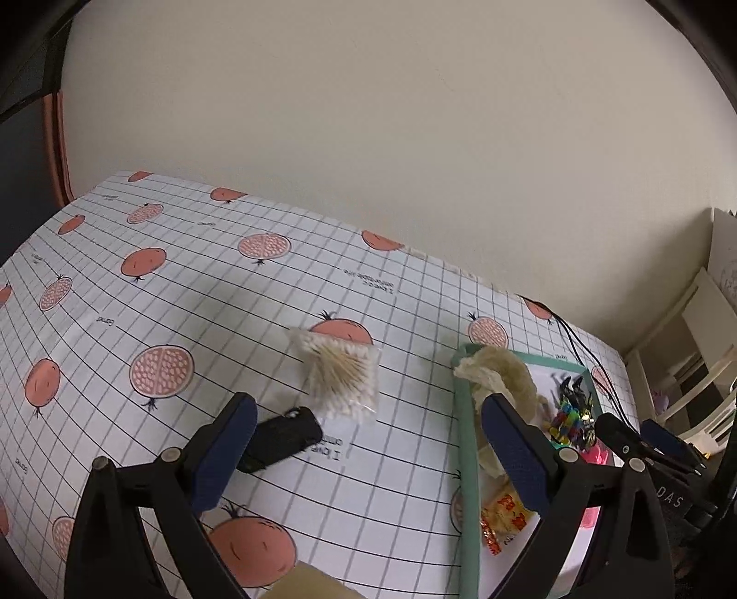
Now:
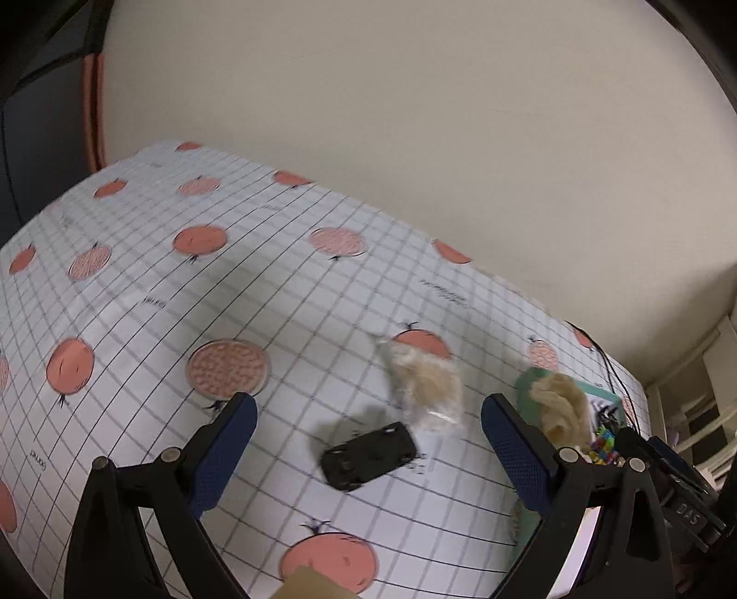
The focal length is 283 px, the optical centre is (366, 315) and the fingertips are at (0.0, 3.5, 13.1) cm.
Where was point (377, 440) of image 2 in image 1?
[281, 424]
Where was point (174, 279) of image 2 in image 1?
[121, 299]
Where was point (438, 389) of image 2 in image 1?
[345, 373]
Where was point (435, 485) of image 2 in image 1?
[354, 472]
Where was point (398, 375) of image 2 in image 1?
[306, 363]
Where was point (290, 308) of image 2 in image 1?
[215, 311]
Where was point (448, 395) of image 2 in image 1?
[357, 378]
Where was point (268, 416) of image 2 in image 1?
[191, 409]
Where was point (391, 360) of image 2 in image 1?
[300, 349]
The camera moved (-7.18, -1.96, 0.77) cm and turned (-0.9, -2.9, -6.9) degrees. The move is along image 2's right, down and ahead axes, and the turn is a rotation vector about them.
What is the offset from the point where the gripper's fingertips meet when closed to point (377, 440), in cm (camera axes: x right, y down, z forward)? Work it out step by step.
Same point in image 1: (281, 424)
Lens distortion: too large to triangulate
Depth ~ 19.1 cm
Right of the camera ~ 0.8 cm
Down from the camera ~ 9.0 cm
From the fingertips = (right, down, depth) - fingertips = (0.8, 9.0, 19.1) - (0.0, 3.5, 13.1) = (0.8, 5.5, 6.0) cm
Would the fingertips close on that exact spot? no
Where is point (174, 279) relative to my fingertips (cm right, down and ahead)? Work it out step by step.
Same point in image 1: (121, 299)
Lens distortion: too large to triangulate
Depth ~ 25.1 cm
Right of the camera ~ -20.6 cm
Down from the camera ~ -3.9 cm
From the fingertips = (right, down, depth) - fingertips = (-20.6, -3.9, 25.1) - (0.0, 3.5, 13.1) = (-20.6, -7.4, 12.0) cm
Would the fingertips close on that exact spot? no
